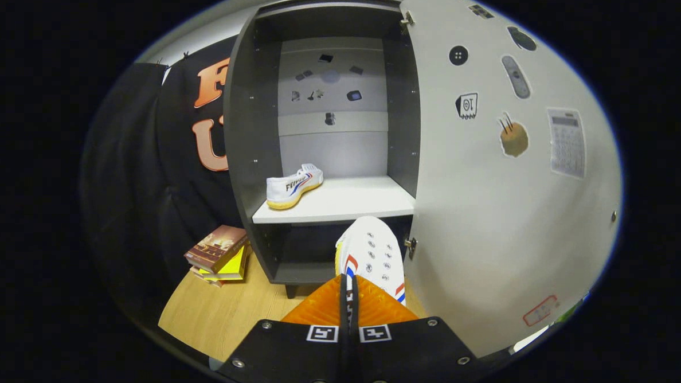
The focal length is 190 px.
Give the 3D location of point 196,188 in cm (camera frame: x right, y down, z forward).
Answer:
(-73.1, -2.4, 75.1)

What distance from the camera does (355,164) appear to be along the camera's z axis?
1.934ft

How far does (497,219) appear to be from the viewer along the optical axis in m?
0.144

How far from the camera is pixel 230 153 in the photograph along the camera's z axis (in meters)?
0.274

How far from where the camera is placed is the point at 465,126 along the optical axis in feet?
0.583

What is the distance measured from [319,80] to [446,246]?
605mm

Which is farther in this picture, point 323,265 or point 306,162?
point 306,162

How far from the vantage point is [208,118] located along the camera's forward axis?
63.4 centimetres

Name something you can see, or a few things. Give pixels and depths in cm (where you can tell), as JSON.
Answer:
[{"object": "pale back panel", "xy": [333, 99], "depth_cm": 51.6}, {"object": "shoe cabinet", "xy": [247, 128], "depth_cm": 32.7}, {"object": "wooden floor", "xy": [224, 317], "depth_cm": 34.6}, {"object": "cabinet door", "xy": [494, 225], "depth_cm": 14.8}, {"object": "white shoe", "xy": [374, 254]}, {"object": "white shelf", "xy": [356, 202], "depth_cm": 38.4}]

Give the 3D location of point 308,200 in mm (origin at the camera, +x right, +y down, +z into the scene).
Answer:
(-70, 23, 400)

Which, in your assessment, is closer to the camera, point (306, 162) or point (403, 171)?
point (403, 171)

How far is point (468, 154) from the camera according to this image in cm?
18.5

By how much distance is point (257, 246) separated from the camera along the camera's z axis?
34.6 cm

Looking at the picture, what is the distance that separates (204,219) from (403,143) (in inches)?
40.17

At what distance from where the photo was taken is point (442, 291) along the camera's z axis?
25.2 cm

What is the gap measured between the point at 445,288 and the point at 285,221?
0.323m

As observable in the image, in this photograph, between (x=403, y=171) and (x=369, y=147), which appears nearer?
(x=403, y=171)

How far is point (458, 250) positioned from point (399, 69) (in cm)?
47.9
